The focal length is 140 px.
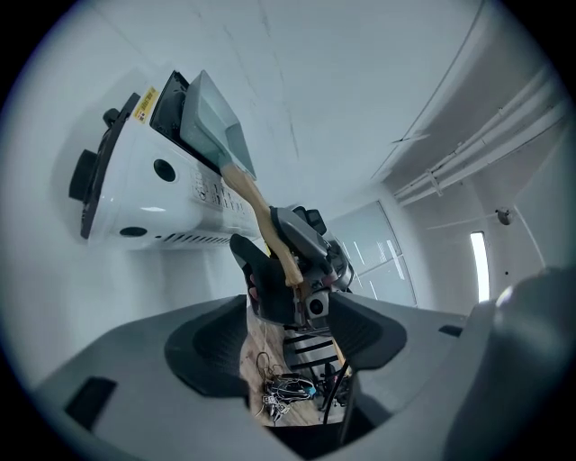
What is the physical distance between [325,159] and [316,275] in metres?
0.994

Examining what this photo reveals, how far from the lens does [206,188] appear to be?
14.4 cm

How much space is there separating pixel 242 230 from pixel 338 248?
15.2 centimetres

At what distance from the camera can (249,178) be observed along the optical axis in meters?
0.163

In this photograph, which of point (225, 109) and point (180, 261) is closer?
point (180, 261)

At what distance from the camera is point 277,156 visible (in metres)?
0.721

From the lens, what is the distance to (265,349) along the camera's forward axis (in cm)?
125.4

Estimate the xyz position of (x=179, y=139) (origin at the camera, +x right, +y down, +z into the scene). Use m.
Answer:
(-0.128, -0.106, 0.116)

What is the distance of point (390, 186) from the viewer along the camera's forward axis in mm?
2052

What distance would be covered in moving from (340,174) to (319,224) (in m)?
0.631

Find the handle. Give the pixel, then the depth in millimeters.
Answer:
(256,202), 149 millimeters

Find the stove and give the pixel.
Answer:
(143,180)

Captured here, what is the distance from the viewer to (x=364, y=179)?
1.648 metres

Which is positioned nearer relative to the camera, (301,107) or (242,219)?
(242,219)

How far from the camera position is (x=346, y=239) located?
7.234 ft

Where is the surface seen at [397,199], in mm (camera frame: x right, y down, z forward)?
(1916, -537, 2002)

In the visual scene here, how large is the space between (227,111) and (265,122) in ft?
0.938

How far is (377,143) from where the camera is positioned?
93.0 centimetres

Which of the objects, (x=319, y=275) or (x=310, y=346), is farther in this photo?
(x=310, y=346)
